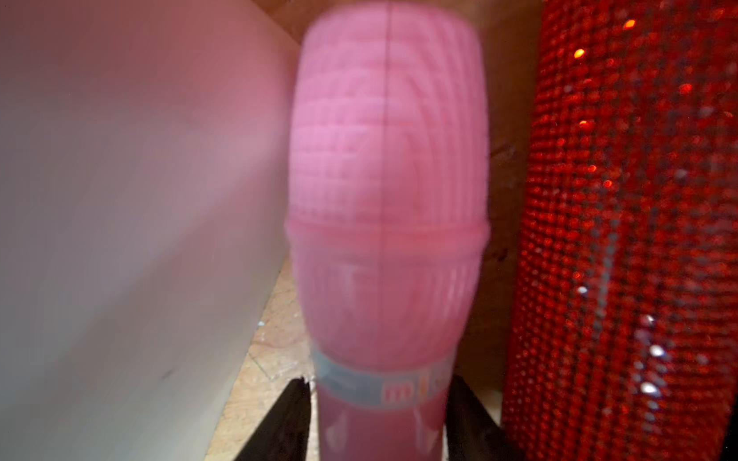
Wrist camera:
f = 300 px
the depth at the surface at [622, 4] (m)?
Roughly 0.053m from the viewpoint.
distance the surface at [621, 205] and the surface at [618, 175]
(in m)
Roughly 0.006m in a straight line.
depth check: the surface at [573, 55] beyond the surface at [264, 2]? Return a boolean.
False
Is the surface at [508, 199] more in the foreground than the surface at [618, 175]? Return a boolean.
False
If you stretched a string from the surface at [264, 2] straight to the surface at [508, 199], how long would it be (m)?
About 0.093m, straight-line.
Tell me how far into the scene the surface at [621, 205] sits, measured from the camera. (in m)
Its depth is about 0.058m.
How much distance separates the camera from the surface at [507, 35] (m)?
0.078m, roughly.
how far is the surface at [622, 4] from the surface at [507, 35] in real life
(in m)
The distance is about 0.028m.
